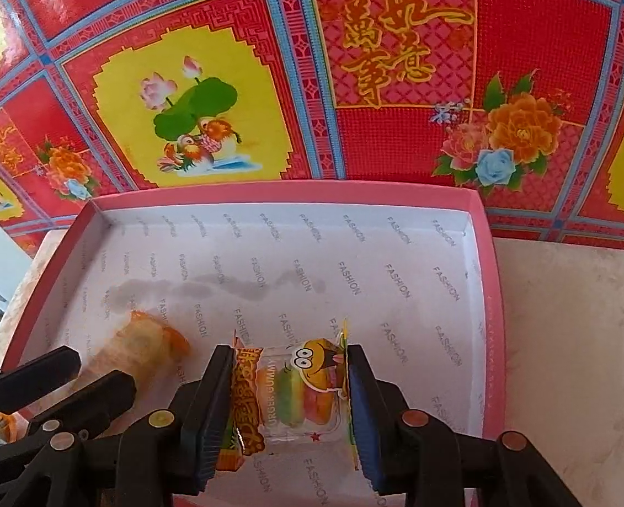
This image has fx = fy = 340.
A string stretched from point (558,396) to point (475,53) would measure 16.2 cm.
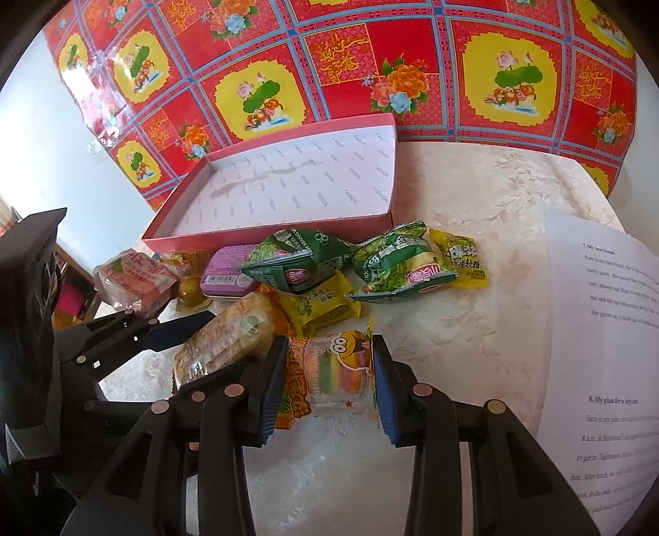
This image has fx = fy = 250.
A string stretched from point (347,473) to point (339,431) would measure 2.5 cm.
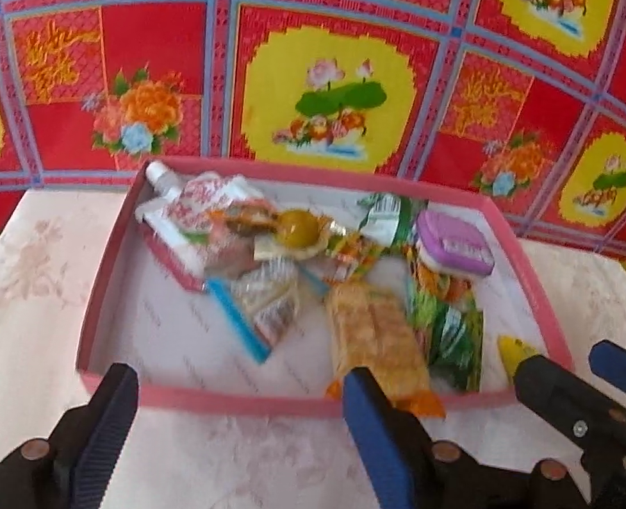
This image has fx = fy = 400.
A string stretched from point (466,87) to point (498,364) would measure 18.7 cm.
